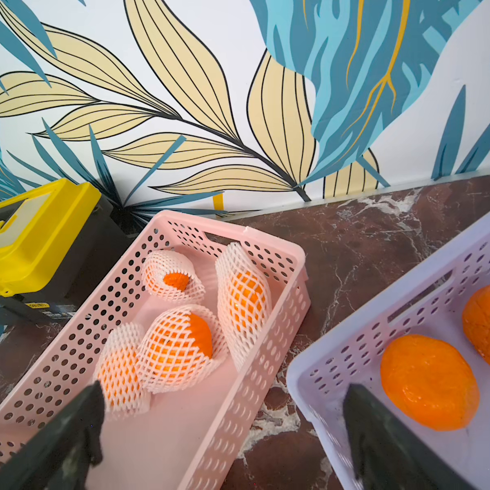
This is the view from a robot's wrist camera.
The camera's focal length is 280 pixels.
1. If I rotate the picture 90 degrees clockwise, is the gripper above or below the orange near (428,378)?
Above.
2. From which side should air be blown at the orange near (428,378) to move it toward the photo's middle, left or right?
Right.
